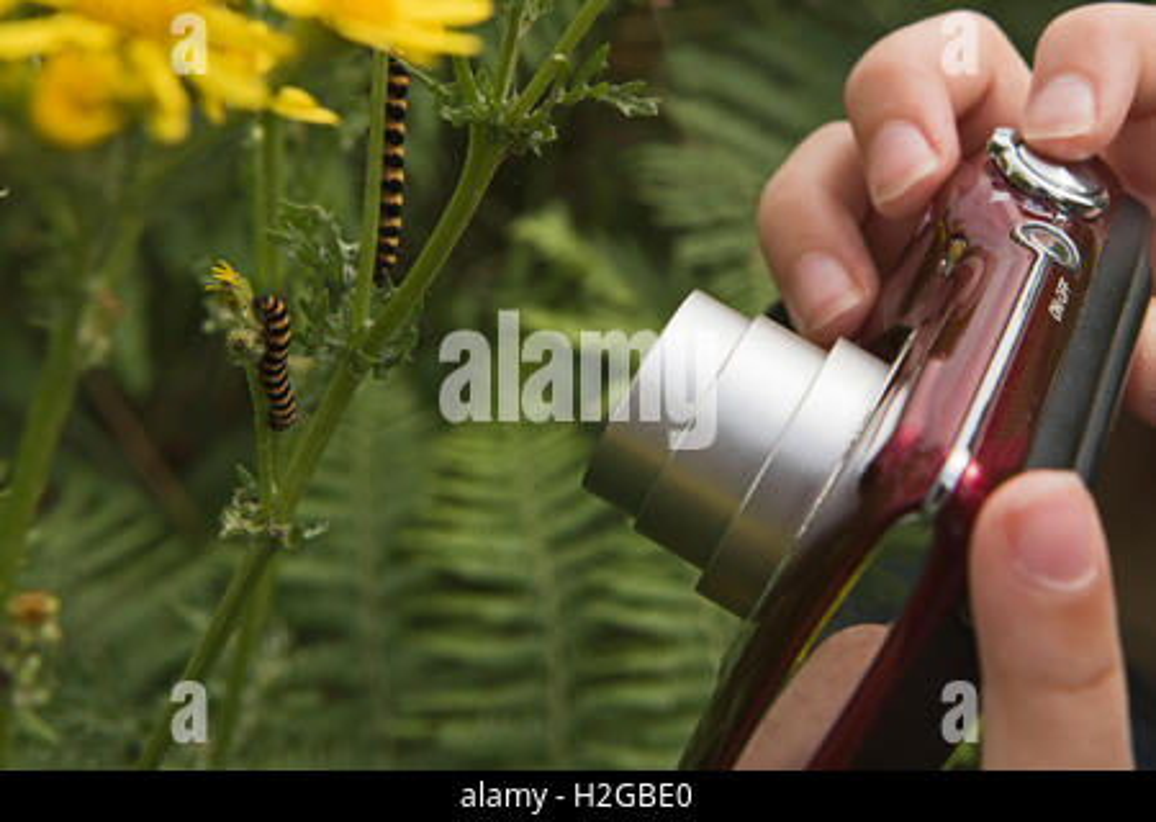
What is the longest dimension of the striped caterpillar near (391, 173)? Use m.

0.027 m.

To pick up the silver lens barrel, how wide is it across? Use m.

0.030 m.

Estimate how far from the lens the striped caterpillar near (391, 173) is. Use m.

0.257 m.

